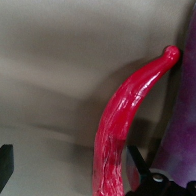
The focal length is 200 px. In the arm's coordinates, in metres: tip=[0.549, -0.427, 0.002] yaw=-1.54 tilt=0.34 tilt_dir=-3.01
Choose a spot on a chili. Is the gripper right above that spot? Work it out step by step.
Chili: pixel (125, 119)
Where the gripper would land: (70, 142)
Gap right in the image: about 0.042 m
Gap up in the image: about 0.034 m
Image right, in the arm's axes = (cos(yaw), sin(yaw)) = (cos(-1.54), sin(-1.54)) = (0.031, -1.000)
Image up, in the arm's axes = (-sin(yaw), cos(yaw)) = (1.000, 0.031)
Move = gap right * image right + gap up * image up = 0.042 * (0.031, -1.000) + 0.034 * (1.000, 0.031) = (0.035, -0.041) m
New position = tip + move = (0.549, -0.427) + (0.035, -0.041) = (0.584, -0.468) m
Distance to move = sqrt(0.035^2 + (-0.041)^2) = 0.054 m
Lined up (within 0.02 m)? 0.054 >= 0.02, so no
